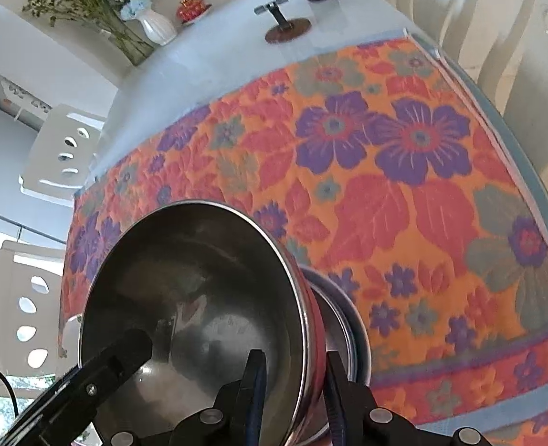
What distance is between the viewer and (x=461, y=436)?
0.051 metres

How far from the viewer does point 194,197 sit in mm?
366

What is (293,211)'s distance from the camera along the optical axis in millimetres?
287

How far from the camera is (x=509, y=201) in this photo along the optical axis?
0.195 metres

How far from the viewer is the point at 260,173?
330mm

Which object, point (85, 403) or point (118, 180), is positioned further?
point (118, 180)

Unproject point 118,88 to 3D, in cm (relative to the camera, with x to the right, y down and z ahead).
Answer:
(-52.4, -48.8, 83.8)

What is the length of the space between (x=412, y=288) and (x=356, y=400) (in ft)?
0.520

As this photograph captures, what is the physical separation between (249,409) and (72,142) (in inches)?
36.89

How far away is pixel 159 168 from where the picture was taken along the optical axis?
43.7 centimetres

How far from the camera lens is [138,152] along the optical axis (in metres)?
0.506

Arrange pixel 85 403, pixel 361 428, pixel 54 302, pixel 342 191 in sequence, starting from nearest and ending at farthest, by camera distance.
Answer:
pixel 361 428 < pixel 85 403 < pixel 342 191 < pixel 54 302

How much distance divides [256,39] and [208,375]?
60.3cm

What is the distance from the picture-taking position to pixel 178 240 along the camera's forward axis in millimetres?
126

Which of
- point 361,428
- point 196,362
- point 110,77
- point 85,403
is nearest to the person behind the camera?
point 361,428

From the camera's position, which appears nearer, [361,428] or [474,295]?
[361,428]

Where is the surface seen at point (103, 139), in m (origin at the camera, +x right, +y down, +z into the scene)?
(-0.452, -0.246, 0.678)

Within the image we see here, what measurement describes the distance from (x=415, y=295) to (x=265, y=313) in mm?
136

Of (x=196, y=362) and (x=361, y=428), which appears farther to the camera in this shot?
(x=196, y=362)

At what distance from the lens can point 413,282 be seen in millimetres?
209

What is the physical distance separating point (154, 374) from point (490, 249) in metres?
0.251

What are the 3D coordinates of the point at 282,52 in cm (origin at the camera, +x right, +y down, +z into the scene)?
(1.1, -29.8, 44.8)

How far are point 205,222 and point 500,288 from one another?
21.4 cm
